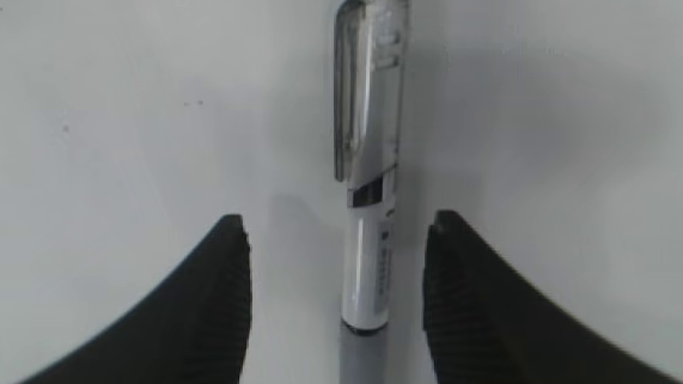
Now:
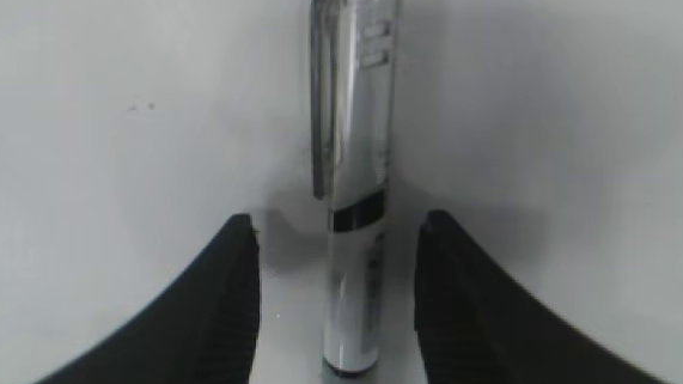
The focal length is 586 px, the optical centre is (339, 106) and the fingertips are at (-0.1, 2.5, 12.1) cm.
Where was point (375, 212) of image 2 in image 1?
[387, 190]
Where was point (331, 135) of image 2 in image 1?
[351, 127]
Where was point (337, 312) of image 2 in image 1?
[354, 277]
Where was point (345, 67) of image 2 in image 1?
[362, 69]
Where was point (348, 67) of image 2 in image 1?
[365, 69]
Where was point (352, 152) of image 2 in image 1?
[368, 140]
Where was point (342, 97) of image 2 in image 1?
[360, 94]
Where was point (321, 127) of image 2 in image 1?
[342, 120]
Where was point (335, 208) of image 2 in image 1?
[353, 188]
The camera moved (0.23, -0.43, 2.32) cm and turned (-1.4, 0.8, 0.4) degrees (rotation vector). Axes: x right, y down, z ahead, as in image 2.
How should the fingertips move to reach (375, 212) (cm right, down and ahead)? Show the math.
In image 1: (387, 190)
Lens distortion: small
With the camera's turn undone = (387, 190) rotated by (1.4, -0.8, -0.4) degrees = (379, 175)
Parallax in y = 175 − 212 = -37 px
Pixels from centre = 175 − 106 = 69 px
Depth = (focal length × move down − pixels from centre × move ahead) ÷ parallax = (586 × (-0.43) − 69 × 2.32) ÷ (-37) = (-251.98 − 160.08) ÷ (-37) = -412.06 ÷ (-37) = 11.1 cm
Right of the camera = (x − centre x) × depth ÷ focal length = (375 − 339) × 11.1 ÷ 586 = 0.7 cm
Down from the camera = (y − centre y) × depth ÷ focal length = (212 − 106) × 11.1 ÷ 586 = 2.0 cm
From the fingertips = (right, down, depth) − fingertips = (0.7, 2.0, 11.1) − (-0.1, 2.5, 12.1) = (0.8, -0.5, -1.0) cm
Between the fingers? yes
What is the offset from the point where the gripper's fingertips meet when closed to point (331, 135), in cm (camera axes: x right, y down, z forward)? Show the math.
In image 1: (351, 127)
Lens distortion: small, but the shift is too small to rely on once the turn is undone
Estimated depth ≈ 10.7 cm
Right of the camera = (x − centre x) × depth ÷ focal length = (331 − 339) × 10.7 ÷ 586 = -0.1 cm
Down from the camera = (y − centre y) × depth ÷ focal length = (135 − 106) × 10.7 ÷ 586 = 0.5 cm
From the fingertips = (right, down, depth) − fingertips = (-0.1, 0.5, 10.7) − (-0.1, 2.5, 12.1) = (0.0, -2.0, -1.4) cm
Between the fingers? no
